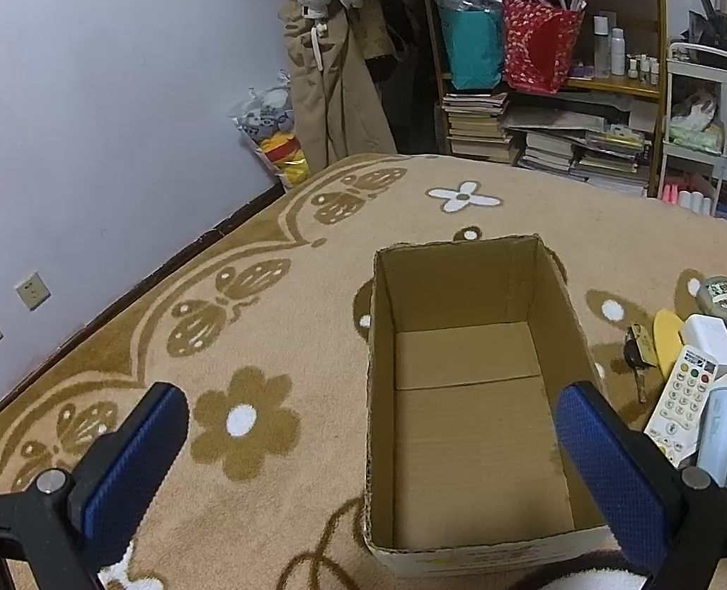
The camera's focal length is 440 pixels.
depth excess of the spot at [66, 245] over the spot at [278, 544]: 755 mm.
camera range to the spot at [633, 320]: 391 mm.
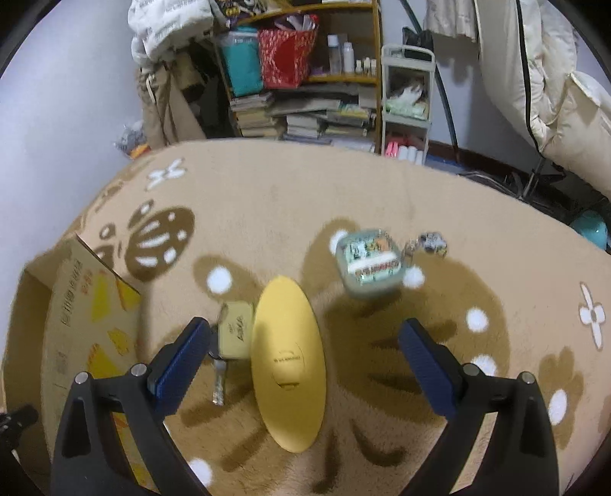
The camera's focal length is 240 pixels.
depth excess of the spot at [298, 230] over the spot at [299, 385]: 87 mm.
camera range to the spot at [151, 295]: 210 mm.
